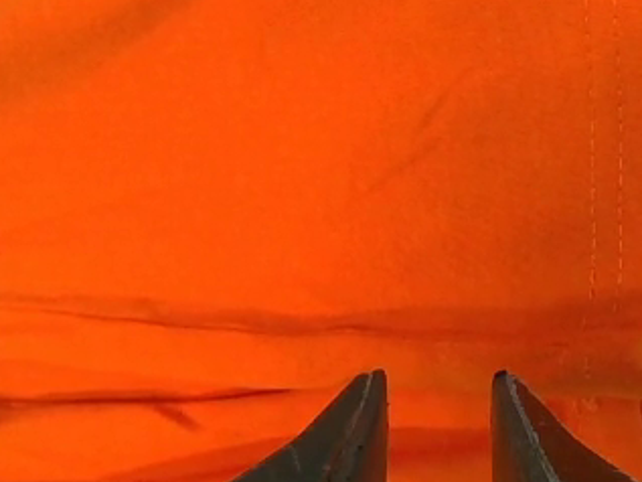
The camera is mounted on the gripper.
[INFO] proximity winner the spot at pixel (519, 270) vs the spot at pixel (3, 146): The spot at pixel (519, 270)
[INFO] nearer item, the spot at pixel (7, 345) vs the spot at pixel (191, 138): The spot at pixel (191, 138)
[INFO] the spot at pixel (487, 67) depth value: 0.174 m
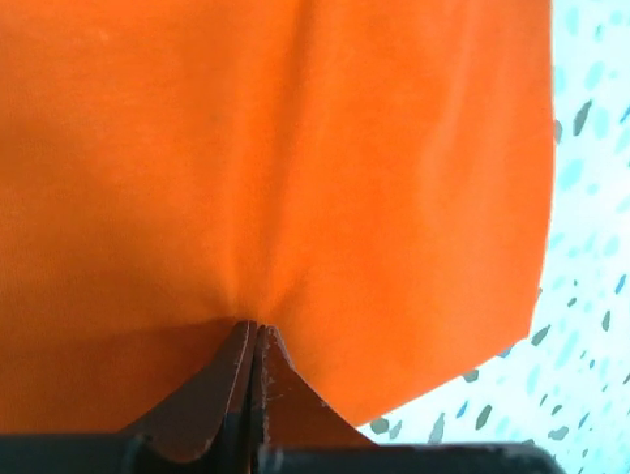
[INFO] proximity winner the spot at pixel (592, 137) vs the spot at pixel (488, 334): The spot at pixel (488, 334)
[INFO] nearer item, the spot at pixel (585, 334) vs the spot at pixel (343, 425): The spot at pixel (343, 425)
[INFO] the spot at pixel (94, 336) depth value: 0.120 m
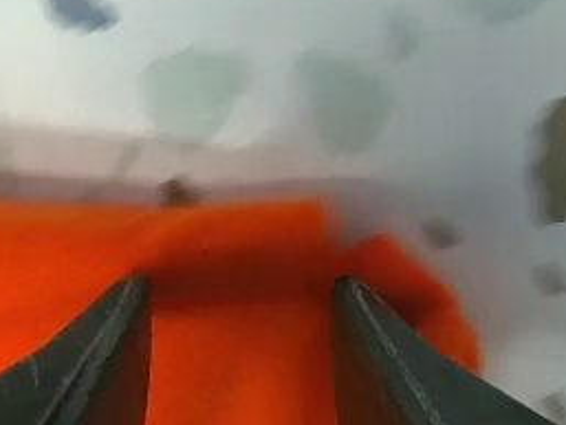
[INFO] proximity winner the spot at pixel (441, 153) vs the spot at pixel (225, 417): The spot at pixel (441, 153)
[INFO] nearer item, the spot at pixel (329, 104) vs the spot at pixel (461, 421): The spot at pixel (461, 421)
[INFO] the spot at pixel (29, 67) depth value: 0.167 m
